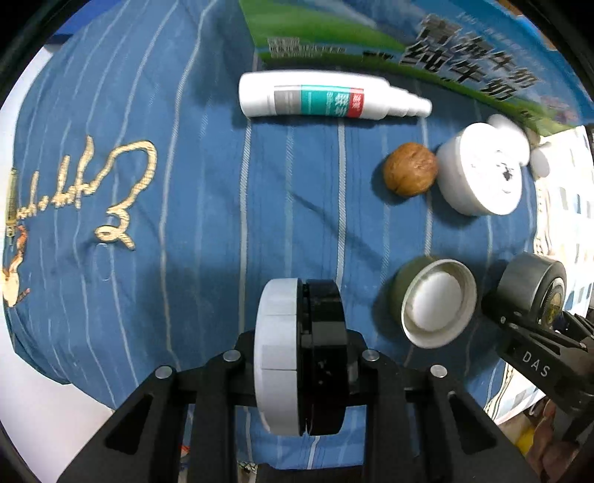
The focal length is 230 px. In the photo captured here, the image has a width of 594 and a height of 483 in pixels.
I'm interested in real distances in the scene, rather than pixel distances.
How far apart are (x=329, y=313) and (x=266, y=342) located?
2.5 centimetres

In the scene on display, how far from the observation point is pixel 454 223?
13.3 cm

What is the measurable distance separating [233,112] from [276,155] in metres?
0.046

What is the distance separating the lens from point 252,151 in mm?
133

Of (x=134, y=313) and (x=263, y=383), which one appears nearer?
(x=263, y=383)

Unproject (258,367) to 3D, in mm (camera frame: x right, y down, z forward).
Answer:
(-13, 37, 65)

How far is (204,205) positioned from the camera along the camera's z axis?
139 mm

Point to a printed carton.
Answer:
(427, 48)

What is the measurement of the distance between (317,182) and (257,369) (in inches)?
4.25

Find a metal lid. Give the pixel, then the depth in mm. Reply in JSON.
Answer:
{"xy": [436, 303], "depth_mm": 139}

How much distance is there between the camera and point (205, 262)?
14.3cm

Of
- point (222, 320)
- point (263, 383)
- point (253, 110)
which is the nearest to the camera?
point (263, 383)

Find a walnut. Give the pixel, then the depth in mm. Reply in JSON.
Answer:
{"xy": [410, 169], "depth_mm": 120}

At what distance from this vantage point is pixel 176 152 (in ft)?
0.442

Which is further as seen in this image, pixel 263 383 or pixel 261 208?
pixel 261 208

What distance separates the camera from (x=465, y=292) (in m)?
0.136

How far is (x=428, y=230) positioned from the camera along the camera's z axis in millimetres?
134

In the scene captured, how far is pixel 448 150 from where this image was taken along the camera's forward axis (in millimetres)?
116

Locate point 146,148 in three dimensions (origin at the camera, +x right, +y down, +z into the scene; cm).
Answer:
(-11.8, -8.0, 13.5)

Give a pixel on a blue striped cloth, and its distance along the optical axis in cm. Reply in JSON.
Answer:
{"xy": [186, 178], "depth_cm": 13.7}

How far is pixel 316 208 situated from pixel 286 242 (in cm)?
2.7

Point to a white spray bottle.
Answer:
(330,96)

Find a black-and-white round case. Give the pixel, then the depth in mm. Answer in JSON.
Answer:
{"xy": [302, 357], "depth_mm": 71}
